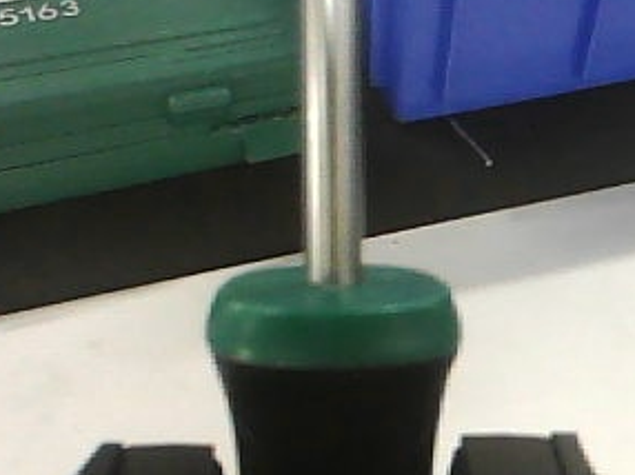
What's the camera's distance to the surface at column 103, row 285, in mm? approx. 647 millimeters
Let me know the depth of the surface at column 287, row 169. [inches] approx. 26.8 inches
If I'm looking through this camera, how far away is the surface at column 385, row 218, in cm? approx. 68.9 centimeters
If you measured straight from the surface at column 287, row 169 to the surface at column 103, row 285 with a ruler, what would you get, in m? approx. 0.133 meters
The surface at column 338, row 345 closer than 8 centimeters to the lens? no
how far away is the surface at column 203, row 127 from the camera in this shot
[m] approx. 0.646 meters
